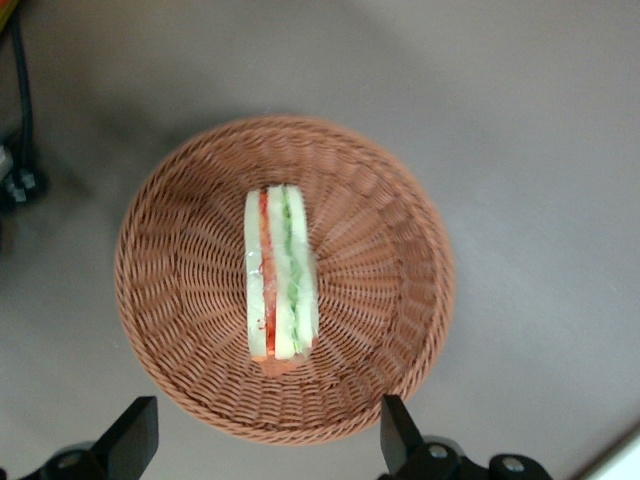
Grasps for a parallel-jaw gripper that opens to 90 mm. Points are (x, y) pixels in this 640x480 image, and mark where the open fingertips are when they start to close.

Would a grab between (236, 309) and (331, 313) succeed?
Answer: Yes

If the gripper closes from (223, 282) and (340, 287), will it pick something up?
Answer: Yes

